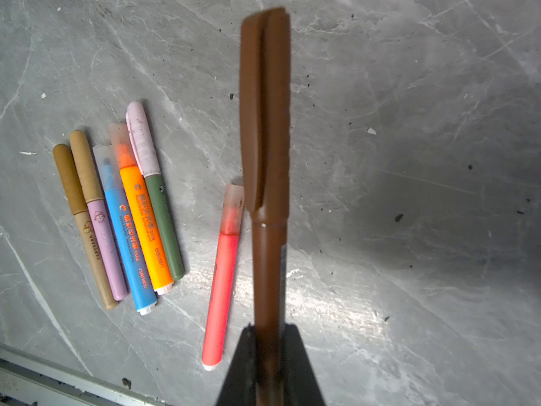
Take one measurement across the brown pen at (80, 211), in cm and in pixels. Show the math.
True size ≈ 13.8 cm
Edges: (59, 144), (110, 309)
Size in pixels = √((110 − 59)² + (309 − 144)²) = 173 px
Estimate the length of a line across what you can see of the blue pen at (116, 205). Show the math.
True size ≈ 13.2 cm
Edges: (99, 145), (148, 312)
Size in pixels = √((148 − 99)² + (312 − 145)²) = 174 px
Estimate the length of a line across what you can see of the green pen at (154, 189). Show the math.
True size ≈ 13.7 cm
Edges: (131, 102), (179, 278)
Size in pixels = √((179 − 131)² + (278 − 102)²) = 182 px
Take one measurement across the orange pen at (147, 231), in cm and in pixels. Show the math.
True size ≈ 13.3 cm
Edges: (116, 123), (165, 293)
Size in pixels = √((165 − 116)² + (293 − 123)²) = 177 px
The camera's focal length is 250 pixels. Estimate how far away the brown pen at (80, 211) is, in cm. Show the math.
Distance from the camera = focal length × true size / size in pixels = 250 × 13.8 / 173 = 19.9 cm
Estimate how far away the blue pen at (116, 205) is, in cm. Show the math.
Distance from the camera = focal length × true size / size in pixels = 250 × 13.2 / 174 = 19.0 cm
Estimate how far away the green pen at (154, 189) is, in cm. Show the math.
Distance from the camera = focal length × true size / size in pixels = 250 × 13.7 / 182 = 18.8 cm
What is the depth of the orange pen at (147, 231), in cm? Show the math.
Distance from the camera = focal length × true size / size in pixels = 250 × 13.3 / 177 = 18.8 cm
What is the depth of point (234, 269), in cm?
20.1
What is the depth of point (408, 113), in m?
0.178
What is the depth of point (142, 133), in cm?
20.3
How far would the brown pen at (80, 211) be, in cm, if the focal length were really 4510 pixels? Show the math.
Distance from the camera = focal length × true size / size in pixels = 4510 × 13.8 / 173 = 359.8 cm
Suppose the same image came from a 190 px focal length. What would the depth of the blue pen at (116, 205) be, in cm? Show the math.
Distance from the camera = focal length × true size / size in pixels = 190 × 13.2 / 174 = 14.4 cm
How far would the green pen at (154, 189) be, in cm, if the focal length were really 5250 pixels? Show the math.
Distance from the camera = focal length × true size / size in pixels = 5250 × 13.7 / 182 = 395.2 cm
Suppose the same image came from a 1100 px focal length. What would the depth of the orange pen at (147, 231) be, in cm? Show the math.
Distance from the camera = focal length × true size / size in pixels = 1100 × 13.3 / 177 = 82.7 cm
